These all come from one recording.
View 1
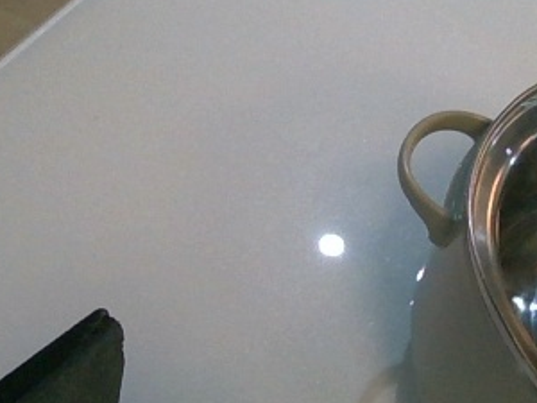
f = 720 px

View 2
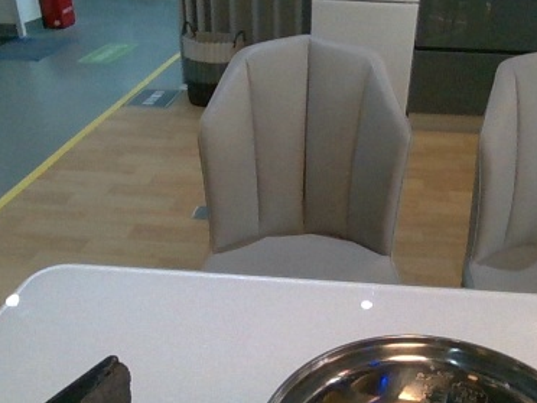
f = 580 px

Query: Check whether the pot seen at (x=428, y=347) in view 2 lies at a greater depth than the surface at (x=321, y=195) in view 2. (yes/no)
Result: No
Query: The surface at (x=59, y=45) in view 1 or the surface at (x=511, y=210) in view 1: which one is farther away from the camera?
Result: Looks like the surface at (x=59, y=45) in view 1.
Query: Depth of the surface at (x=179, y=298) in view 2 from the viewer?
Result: Maybe 74.9 cm.
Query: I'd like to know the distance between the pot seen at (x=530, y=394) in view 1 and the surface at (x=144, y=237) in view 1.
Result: Estimated: 28.7 cm.
